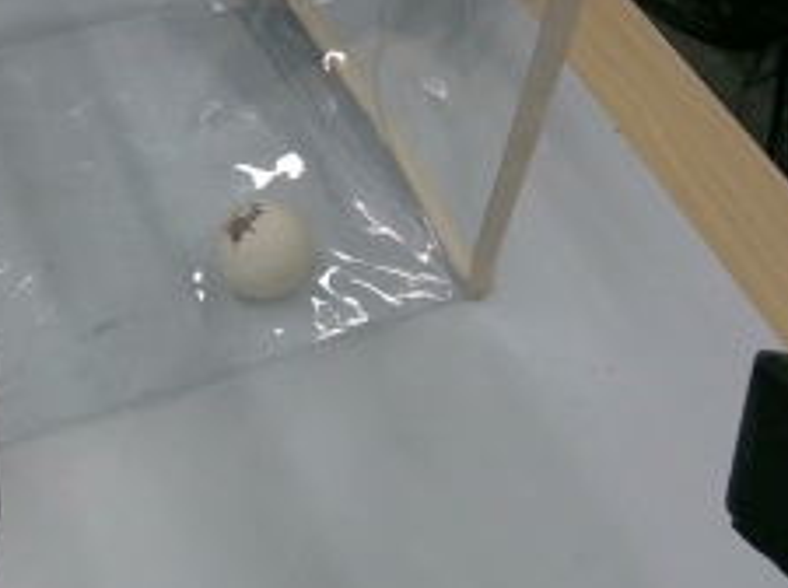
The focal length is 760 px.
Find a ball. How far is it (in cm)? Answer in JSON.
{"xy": [260, 246], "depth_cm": 32.3}
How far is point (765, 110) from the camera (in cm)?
135.2
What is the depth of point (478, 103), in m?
0.281
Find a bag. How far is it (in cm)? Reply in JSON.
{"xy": [82, 155], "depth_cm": 34.8}
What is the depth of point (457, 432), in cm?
30.2
